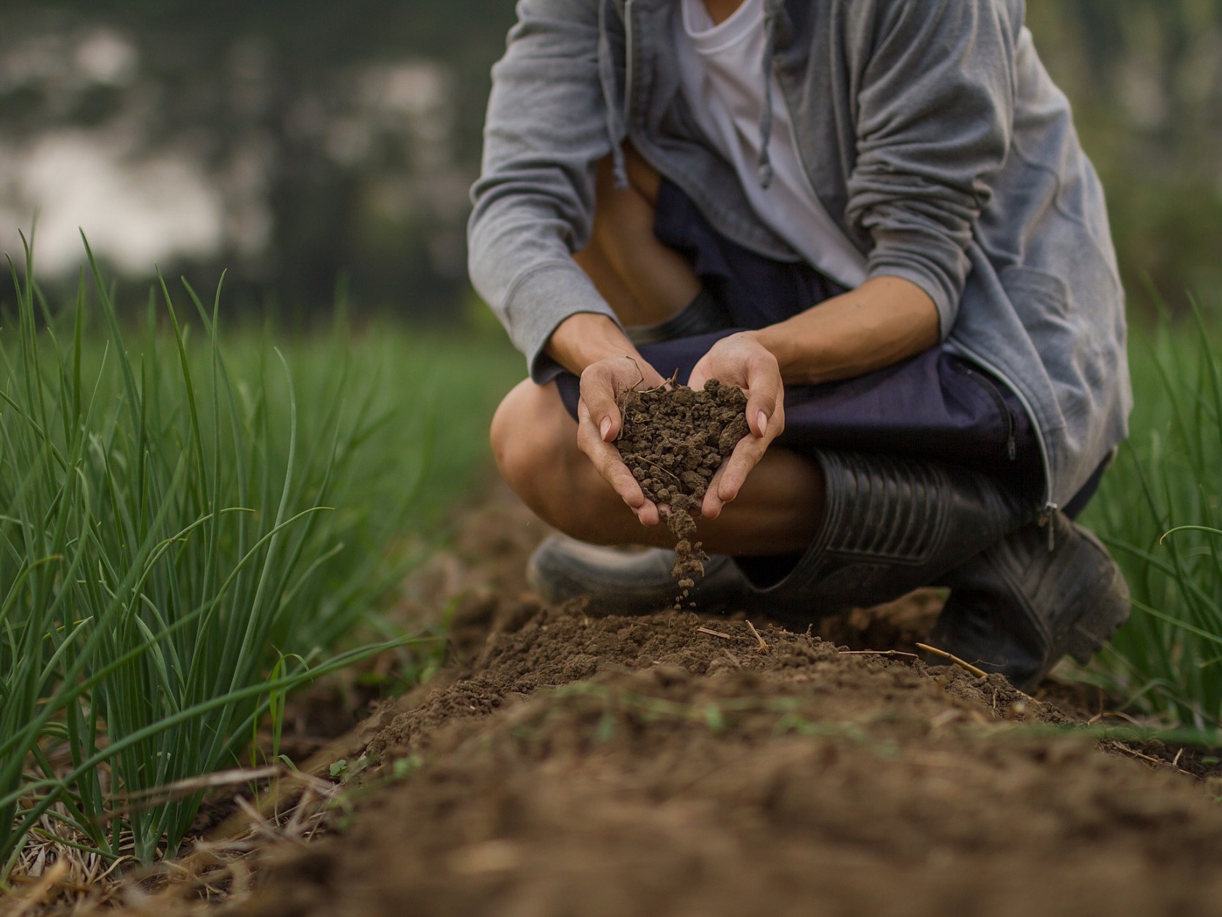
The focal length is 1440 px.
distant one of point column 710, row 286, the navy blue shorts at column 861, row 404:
point column 710, row 286
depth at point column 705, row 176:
1.44 m
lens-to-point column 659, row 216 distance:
1.46 m
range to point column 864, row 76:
1.32 m
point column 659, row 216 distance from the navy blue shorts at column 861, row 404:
0.32 m
